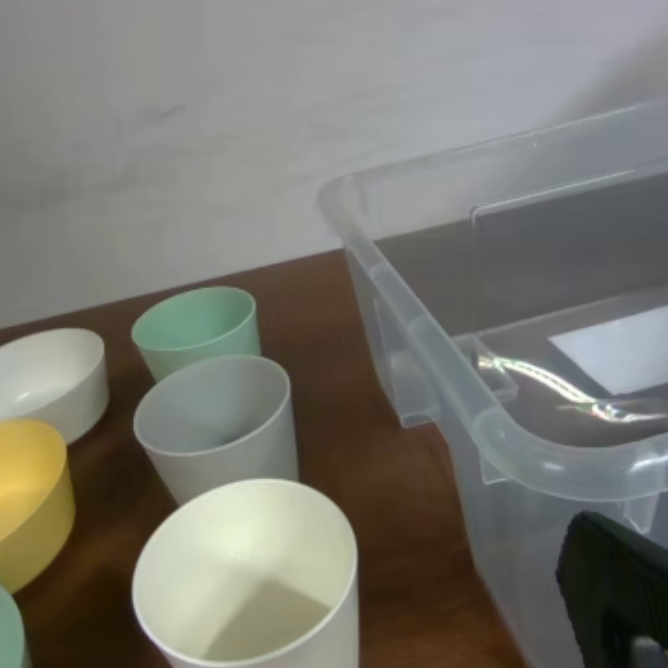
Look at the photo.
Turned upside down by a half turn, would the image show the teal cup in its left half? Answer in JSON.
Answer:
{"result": "no"}
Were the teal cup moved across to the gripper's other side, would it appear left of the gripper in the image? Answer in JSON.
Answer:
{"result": "no"}
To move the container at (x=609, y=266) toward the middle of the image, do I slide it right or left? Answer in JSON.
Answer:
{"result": "left"}
